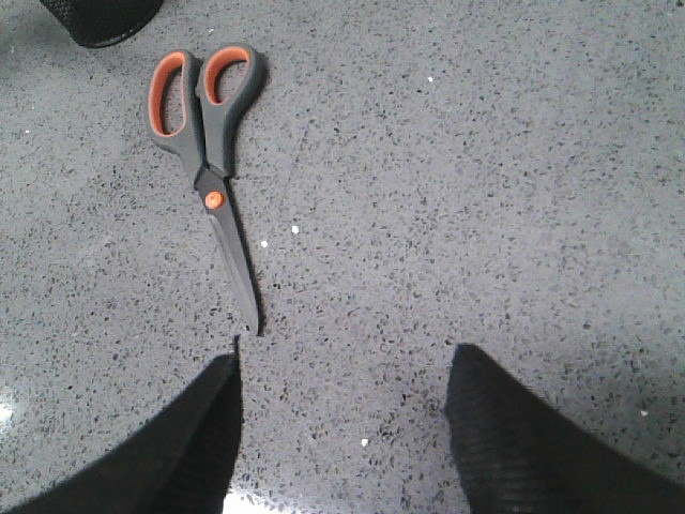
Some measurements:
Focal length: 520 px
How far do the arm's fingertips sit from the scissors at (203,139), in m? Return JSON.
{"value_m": 0.230}
